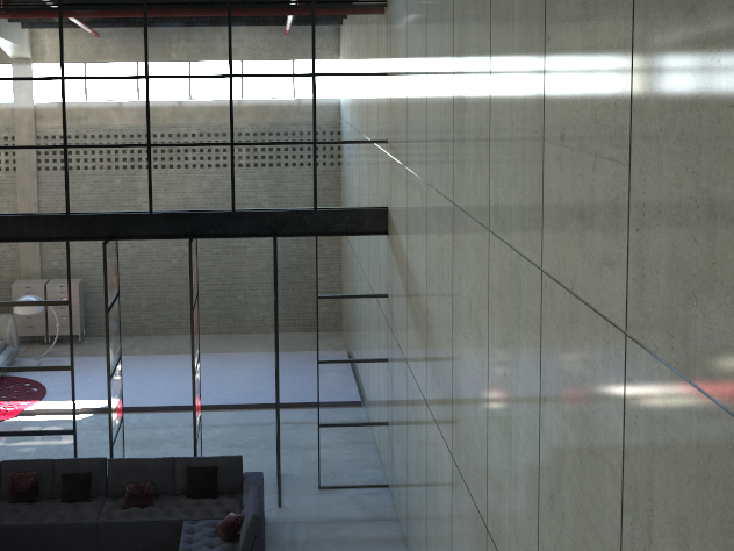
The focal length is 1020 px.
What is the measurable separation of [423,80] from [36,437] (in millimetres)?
7328

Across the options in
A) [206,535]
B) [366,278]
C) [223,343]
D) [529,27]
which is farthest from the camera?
[223,343]

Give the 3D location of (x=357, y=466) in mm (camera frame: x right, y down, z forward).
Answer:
(-148, 2573, 14221)

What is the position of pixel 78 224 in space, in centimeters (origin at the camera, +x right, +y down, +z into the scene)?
(-377, -65, 1312)

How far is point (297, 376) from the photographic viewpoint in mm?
18699

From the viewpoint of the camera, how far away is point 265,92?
42.7 feet

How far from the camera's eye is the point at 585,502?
218 inches

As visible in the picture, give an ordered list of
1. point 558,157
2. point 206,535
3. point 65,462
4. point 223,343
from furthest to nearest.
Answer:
point 223,343
point 65,462
point 206,535
point 558,157

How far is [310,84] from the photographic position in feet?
42.8

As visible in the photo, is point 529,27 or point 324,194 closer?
point 529,27

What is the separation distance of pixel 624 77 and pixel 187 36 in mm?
9079

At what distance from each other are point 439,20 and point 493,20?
2.16 m

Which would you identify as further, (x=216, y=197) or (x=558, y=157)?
(x=216, y=197)

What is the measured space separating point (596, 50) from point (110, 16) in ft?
29.7

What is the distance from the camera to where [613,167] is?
4850 mm

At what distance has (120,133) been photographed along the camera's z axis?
509 inches

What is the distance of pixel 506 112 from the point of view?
6853 mm

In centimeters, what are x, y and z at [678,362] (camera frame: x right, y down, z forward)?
(124, 34, 422)

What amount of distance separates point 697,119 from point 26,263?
35.7 ft

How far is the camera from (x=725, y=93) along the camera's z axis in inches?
144

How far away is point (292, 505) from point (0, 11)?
24.3 ft

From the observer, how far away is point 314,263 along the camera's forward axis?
21.6 m

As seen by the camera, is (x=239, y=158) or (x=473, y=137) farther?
(x=239, y=158)
